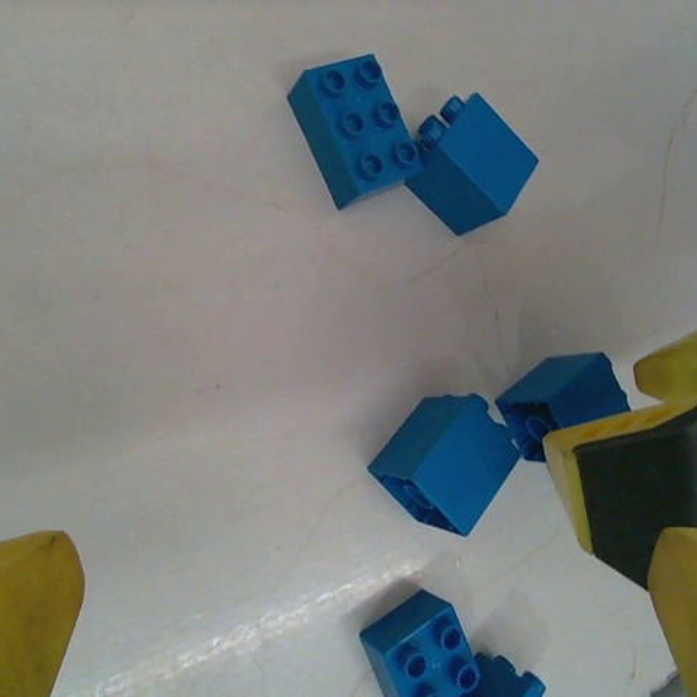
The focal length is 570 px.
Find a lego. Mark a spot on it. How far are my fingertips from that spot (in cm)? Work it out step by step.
Where the fingertips would meet: at (364, 560), depth ≈ 9.4 cm
Lego: at (449, 458), depth ≈ 19.6 cm
Forward = object depth - fingertip depth = 19.6 - 9.4 = 10.2 cm
Right of the fingertips ≈ 3.1 cm
Down from the fingertips ≈ 0.3 cm
Distance = √(forward² + right² + down²) = √(10.2² + 3.1² + 0.3²) = 10.7 cm
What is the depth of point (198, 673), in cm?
18.3
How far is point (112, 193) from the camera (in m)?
0.185
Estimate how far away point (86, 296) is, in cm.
17.9
